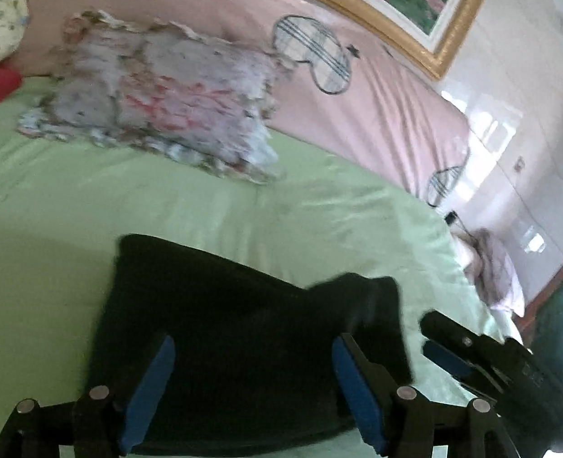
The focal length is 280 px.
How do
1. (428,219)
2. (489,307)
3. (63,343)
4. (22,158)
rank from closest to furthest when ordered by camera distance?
(63,343)
(22,158)
(428,219)
(489,307)

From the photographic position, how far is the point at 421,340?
0.34 metres

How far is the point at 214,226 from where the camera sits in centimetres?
35.4

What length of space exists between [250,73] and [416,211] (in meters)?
0.56

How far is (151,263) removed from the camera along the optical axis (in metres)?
0.18

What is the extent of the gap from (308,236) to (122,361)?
1.059 ft

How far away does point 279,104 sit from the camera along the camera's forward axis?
0.55m

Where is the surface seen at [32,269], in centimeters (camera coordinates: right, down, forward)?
(-22.2, 2.8, 17.5)

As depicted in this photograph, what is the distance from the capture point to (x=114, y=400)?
0.190 feet

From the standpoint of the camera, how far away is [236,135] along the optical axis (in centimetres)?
45.0

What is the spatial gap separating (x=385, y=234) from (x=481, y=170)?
0.94 meters

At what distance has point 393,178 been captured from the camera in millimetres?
733

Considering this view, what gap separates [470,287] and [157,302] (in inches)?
29.08

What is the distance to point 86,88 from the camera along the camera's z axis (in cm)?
33.0

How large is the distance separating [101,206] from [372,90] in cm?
63.1

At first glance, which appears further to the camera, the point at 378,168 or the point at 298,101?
the point at 378,168

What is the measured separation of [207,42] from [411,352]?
1.884ft

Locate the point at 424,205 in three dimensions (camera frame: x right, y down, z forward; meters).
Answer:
(0.439, -0.082, 0.778)

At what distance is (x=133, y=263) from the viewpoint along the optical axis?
0.18 metres

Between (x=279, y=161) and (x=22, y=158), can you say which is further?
(x=279, y=161)

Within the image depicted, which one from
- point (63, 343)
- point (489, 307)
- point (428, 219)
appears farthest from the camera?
point (489, 307)

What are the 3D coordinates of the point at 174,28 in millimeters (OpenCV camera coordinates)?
(-171, -360, 371)
